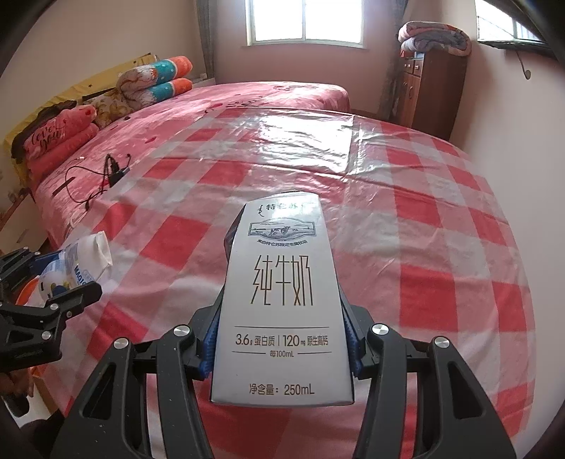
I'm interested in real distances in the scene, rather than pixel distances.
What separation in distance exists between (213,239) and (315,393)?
0.506 ft

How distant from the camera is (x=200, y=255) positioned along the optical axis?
0.177 metres

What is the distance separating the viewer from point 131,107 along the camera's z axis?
1297 millimetres

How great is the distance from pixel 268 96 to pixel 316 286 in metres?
1.132

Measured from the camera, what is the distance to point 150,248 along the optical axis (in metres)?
0.182

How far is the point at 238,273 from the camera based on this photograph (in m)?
0.104

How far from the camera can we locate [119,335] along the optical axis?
0.403 ft

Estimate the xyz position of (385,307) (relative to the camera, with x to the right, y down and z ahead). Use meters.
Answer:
(0.073, 0.054, 0.139)

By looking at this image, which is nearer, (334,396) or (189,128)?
(334,396)

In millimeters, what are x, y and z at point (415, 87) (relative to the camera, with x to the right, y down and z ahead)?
(934, -1042, 1081)

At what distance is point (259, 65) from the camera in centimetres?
213.2

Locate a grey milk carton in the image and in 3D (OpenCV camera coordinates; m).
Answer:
(282, 303), at (-0.001, 0.031, 0.092)

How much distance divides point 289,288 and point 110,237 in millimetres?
226

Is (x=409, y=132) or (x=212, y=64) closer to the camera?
(x=409, y=132)

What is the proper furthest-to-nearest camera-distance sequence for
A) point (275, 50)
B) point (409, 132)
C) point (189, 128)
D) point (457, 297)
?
point (275, 50) → point (189, 128) → point (409, 132) → point (457, 297)

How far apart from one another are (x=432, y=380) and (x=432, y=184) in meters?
0.266

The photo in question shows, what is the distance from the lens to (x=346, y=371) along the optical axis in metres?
0.068

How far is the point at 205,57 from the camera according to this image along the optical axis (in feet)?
6.818
